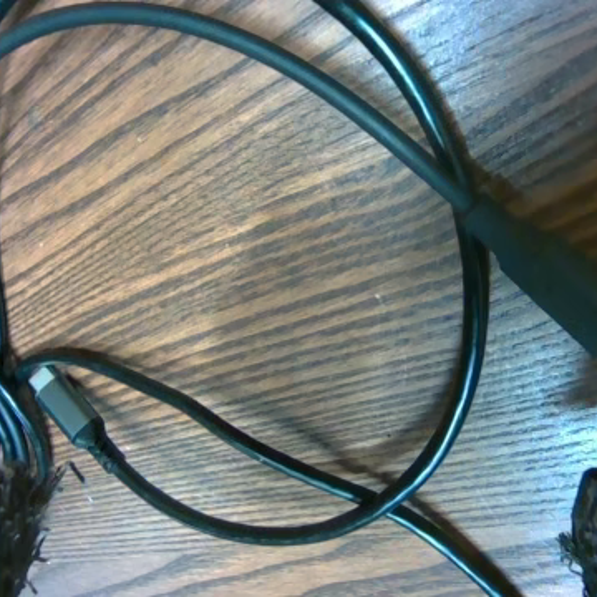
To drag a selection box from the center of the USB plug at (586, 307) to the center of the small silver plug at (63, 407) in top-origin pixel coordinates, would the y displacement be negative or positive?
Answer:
positive
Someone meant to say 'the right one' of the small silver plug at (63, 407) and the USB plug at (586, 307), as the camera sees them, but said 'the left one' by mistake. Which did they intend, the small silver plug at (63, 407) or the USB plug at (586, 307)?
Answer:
the USB plug
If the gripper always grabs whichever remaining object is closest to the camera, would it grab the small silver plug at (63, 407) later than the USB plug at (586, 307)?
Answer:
yes
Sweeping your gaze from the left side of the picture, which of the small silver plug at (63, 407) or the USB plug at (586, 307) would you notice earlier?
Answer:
the small silver plug
